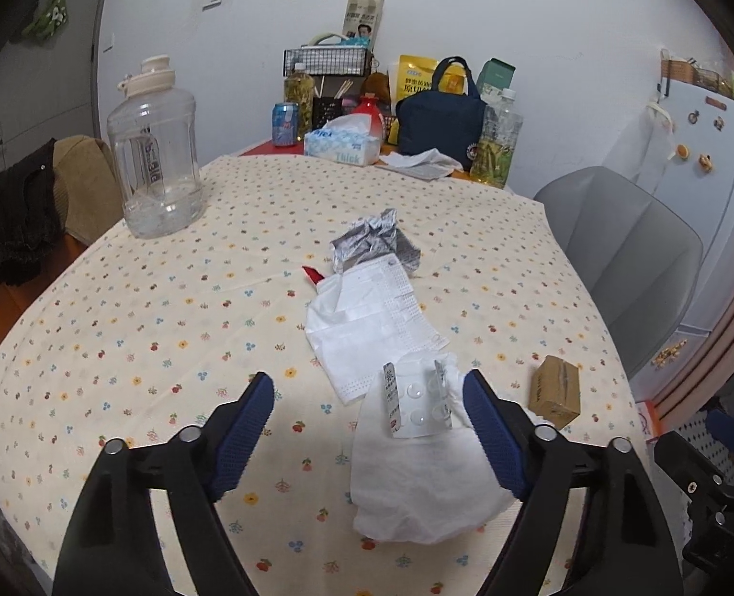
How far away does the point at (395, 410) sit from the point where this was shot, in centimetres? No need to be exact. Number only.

17

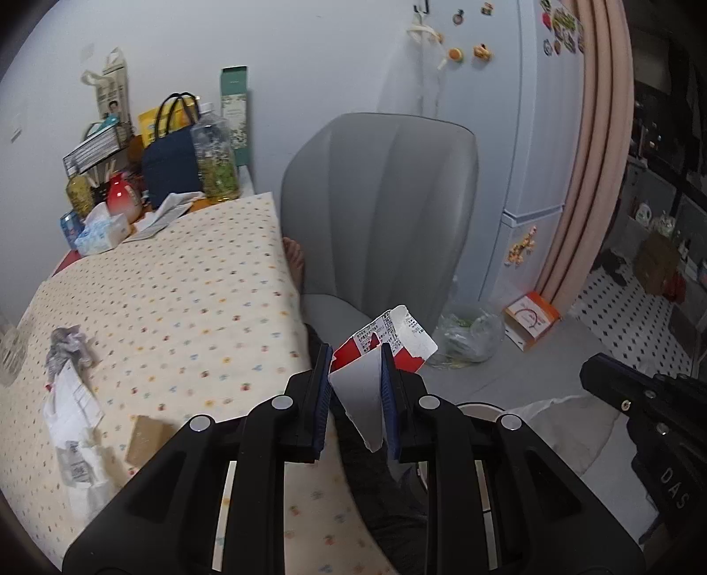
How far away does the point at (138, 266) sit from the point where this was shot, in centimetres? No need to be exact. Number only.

36

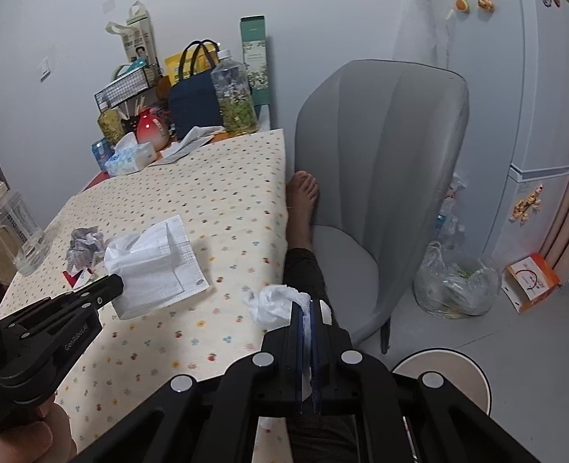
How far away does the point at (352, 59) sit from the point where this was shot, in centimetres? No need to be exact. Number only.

86

